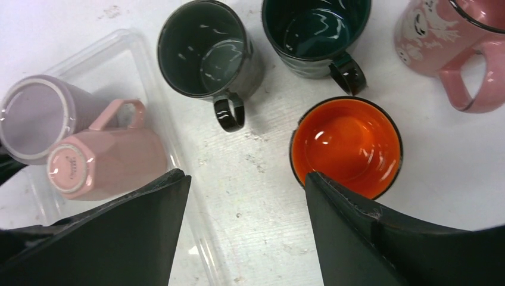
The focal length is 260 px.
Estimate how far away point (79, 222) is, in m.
0.071
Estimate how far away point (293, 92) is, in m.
0.301
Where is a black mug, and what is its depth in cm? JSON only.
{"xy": [209, 58], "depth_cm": 31.8}
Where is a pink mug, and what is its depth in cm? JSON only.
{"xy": [104, 162], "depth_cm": 25.7}
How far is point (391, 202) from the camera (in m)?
0.276
